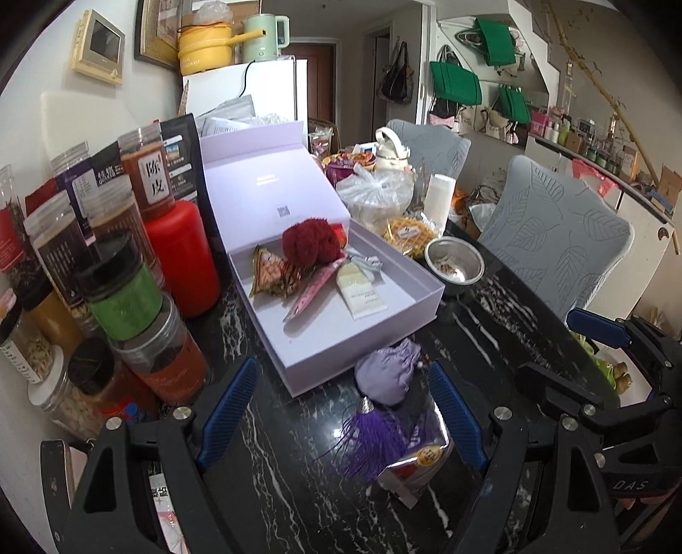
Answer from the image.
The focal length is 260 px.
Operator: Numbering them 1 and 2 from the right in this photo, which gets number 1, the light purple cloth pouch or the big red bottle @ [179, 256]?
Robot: the light purple cloth pouch
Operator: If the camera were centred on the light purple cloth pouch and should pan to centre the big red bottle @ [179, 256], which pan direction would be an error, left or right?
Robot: right
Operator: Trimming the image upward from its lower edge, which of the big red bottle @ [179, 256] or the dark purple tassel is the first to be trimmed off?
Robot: the dark purple tassel
